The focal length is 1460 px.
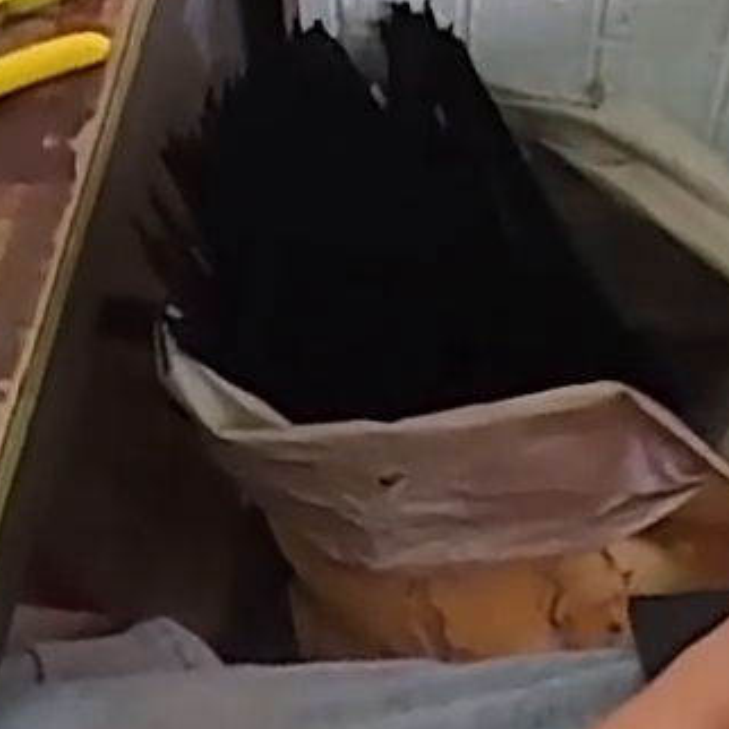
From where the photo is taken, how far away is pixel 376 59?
862mm

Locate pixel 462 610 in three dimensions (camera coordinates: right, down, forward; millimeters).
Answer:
(62, 156, 937)

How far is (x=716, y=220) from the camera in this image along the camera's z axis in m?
0.827

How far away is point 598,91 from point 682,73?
0.159ft

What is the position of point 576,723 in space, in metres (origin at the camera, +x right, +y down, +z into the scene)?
(0.068, 0.116, 0.479)

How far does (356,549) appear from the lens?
2.744 feet

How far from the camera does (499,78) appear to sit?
87.1 cm

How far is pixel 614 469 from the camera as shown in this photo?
859 millimetres

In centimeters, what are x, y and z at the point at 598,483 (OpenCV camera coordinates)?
(13.5, 6.9, 86.1)

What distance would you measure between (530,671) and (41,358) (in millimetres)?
196

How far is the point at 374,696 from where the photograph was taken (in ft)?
1.572

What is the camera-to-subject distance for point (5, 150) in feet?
1.582

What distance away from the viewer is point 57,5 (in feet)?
1.688

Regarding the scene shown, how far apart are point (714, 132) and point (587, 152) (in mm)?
78

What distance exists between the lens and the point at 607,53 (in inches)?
33.54
